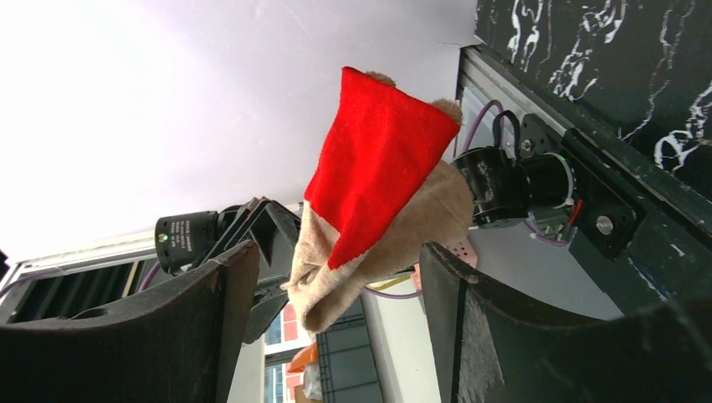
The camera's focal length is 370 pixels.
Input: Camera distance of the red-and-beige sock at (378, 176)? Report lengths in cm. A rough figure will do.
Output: about 14 centimetres
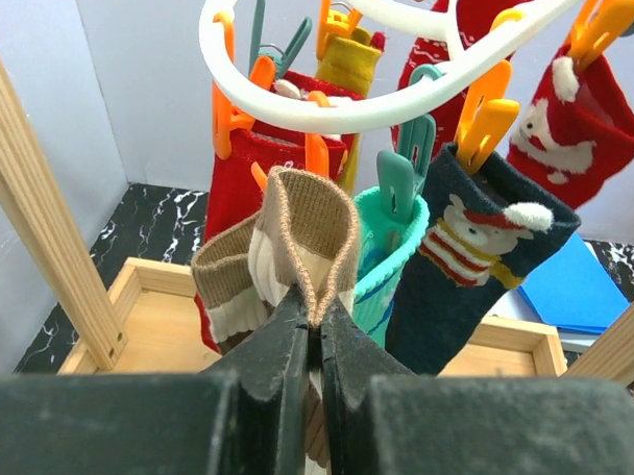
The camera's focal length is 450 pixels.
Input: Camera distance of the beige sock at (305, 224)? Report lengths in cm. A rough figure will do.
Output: about 14 centimetres
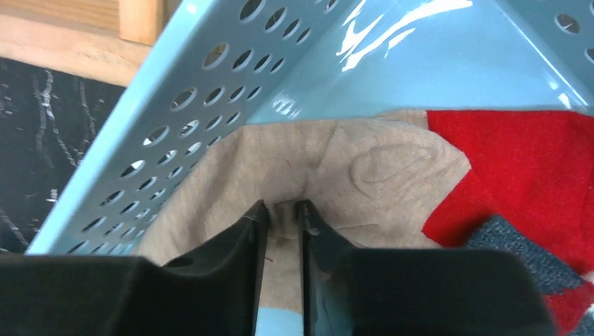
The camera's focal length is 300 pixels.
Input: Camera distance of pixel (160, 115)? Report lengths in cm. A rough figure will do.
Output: about 8 centimetres
